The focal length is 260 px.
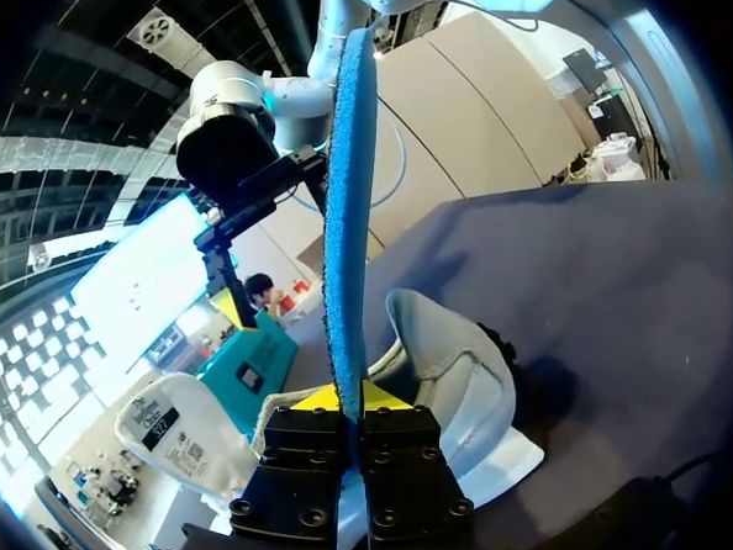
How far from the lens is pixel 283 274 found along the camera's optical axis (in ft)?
7.825

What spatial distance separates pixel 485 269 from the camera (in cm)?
33.3

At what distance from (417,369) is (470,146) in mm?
2326

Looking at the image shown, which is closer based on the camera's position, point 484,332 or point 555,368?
point 484,332

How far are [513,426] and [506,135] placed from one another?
249.7 centimetres

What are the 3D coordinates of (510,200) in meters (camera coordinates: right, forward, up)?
(0.295, 0.462, 0.154)

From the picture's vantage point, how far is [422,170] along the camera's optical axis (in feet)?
6.616

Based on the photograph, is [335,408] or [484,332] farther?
[484,332]

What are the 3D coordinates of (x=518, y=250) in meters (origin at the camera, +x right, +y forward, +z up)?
(0.202, 0.303, 0.033)

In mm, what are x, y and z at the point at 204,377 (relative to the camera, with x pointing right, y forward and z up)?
(-245, 319, -156)

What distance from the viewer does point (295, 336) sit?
0.795m

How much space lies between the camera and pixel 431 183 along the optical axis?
6.722ft

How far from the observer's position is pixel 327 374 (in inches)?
16.01

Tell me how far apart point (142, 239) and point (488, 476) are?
70.10 inches

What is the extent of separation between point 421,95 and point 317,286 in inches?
71.17

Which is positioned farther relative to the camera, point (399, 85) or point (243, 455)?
point (399, 85)

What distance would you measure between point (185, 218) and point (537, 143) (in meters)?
2.952

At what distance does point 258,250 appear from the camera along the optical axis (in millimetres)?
2341

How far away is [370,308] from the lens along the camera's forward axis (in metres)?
0.532

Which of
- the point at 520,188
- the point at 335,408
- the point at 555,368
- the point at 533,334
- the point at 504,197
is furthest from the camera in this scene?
the point at 520,188

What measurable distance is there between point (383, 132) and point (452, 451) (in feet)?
7.217

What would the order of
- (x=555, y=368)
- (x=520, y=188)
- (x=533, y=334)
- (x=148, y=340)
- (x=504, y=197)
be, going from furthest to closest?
(x=520, y=188)
(x=148, y=340)
(x=504, y=197)
(x=533, y=334)
(x=555, y=368)

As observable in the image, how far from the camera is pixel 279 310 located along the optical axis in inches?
73.84
